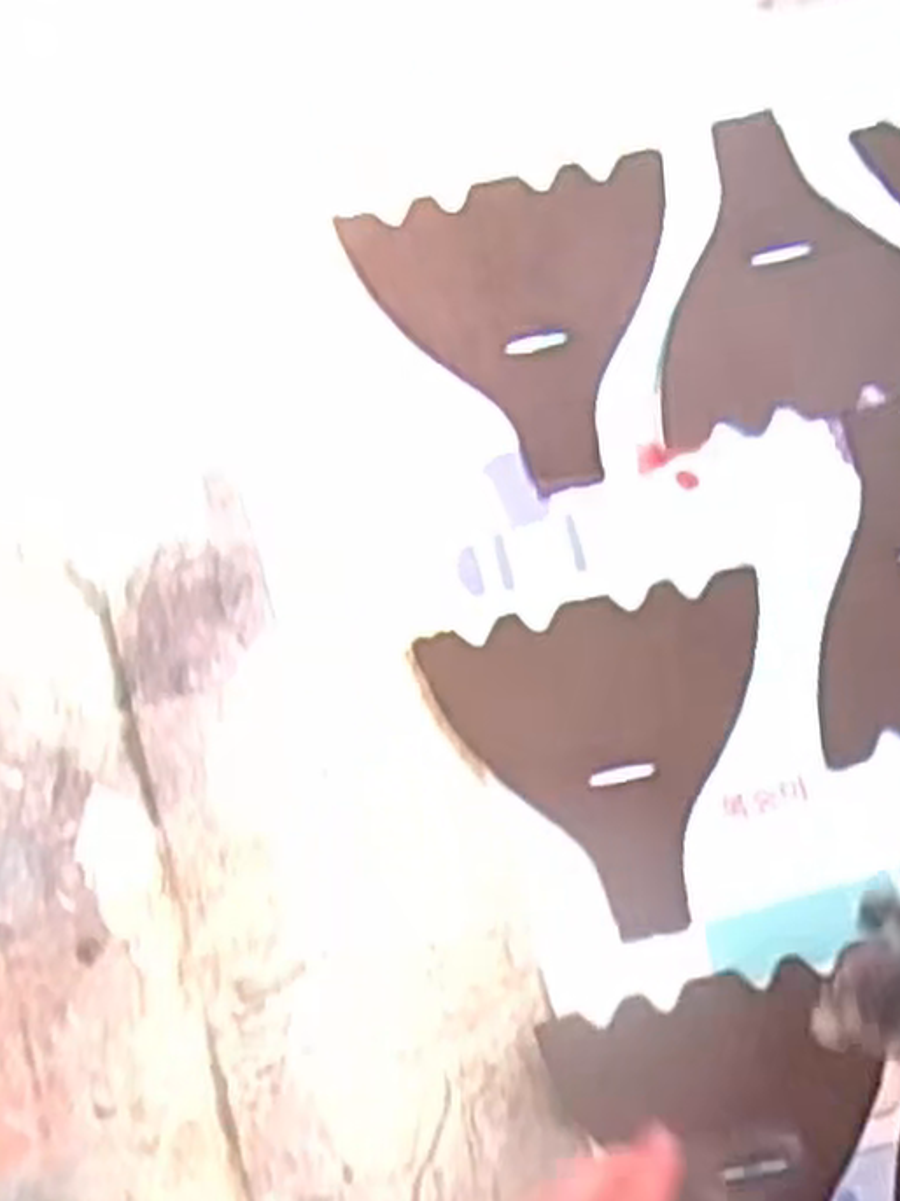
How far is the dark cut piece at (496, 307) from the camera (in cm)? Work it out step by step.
Edges: (563, 168), (561, 490)
Physical size: about 13.8 cm
Size in the image = sqrt((563 - 561)^2 + (490 - 168)^2) = 322 px
Focal length: about 1330 px
Distance from the camera = focal length * physical size / size in the image = 1330 * 13.8 / 322 = 57.0 cm
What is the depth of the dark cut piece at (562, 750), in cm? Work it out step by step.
Edges: (660, 583), (660, 935)
Physical size: about 14.4 cm
Size in the image = 935 - 583 = 352 px
Distance from the camera = focal length * physical size / size in the image = 1330 * 14.4 / 352 = 54.4 cm
